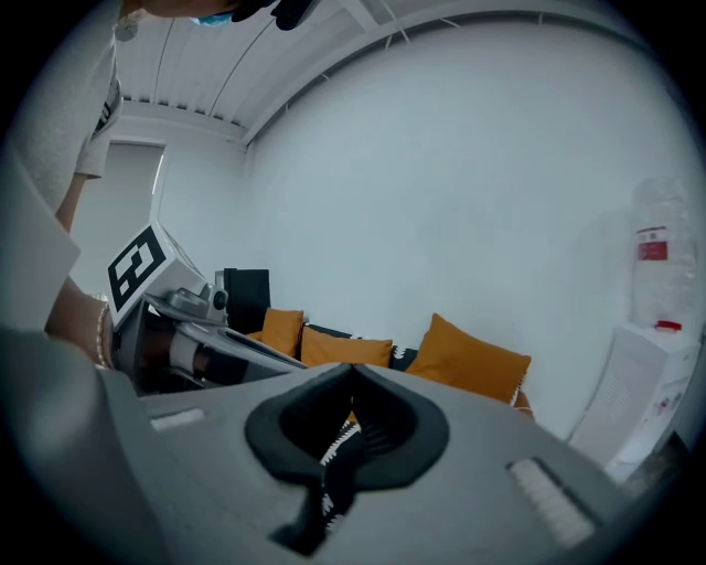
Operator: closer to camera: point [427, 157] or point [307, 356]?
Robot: point [427, 157]
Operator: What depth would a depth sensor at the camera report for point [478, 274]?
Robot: 55 cm
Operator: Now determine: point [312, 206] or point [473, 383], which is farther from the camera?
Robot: point [312, 206]
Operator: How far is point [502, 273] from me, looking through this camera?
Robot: 50 cm
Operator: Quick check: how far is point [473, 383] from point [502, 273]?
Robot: 41 cm
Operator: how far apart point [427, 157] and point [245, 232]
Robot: 188 cm
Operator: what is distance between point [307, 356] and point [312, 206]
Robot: 93 cm
